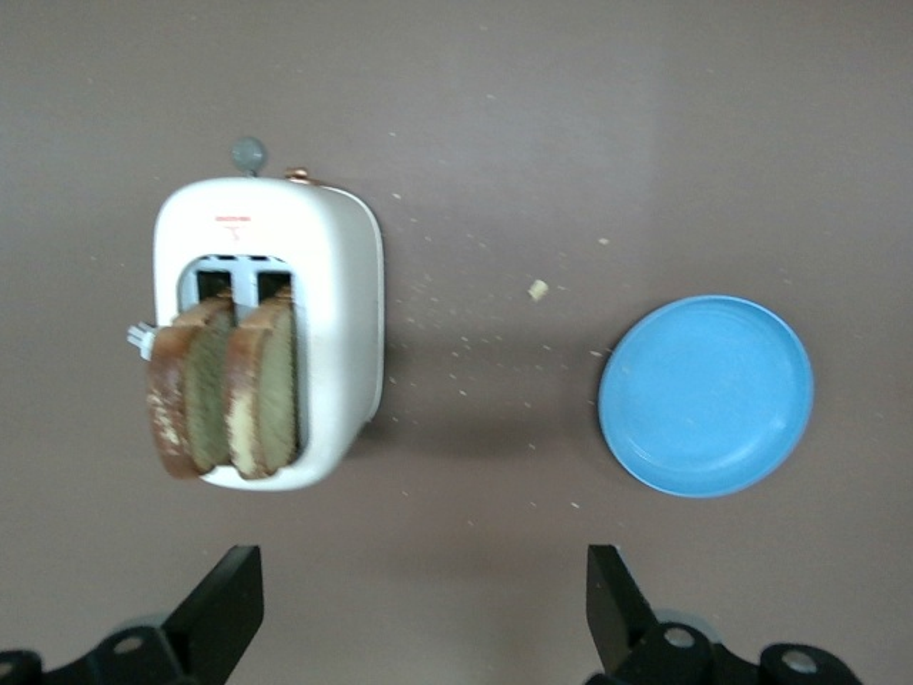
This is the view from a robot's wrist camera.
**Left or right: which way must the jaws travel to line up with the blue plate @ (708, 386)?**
It's right for the blue plate @ (708, 386).

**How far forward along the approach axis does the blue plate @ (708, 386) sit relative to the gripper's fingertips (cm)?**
37.0 cm ahead.

